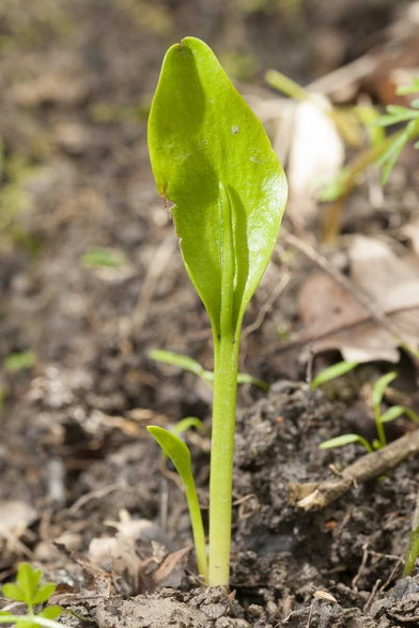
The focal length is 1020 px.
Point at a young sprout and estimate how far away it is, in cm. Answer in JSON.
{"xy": [217, 234], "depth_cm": 18.6}
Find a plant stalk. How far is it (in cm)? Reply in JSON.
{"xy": [221, 458], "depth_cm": 18.4}
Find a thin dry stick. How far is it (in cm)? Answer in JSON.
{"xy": [346, 286], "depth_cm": 23.9}
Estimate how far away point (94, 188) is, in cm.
32.0
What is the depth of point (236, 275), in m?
0.186
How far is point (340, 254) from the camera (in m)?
0.264
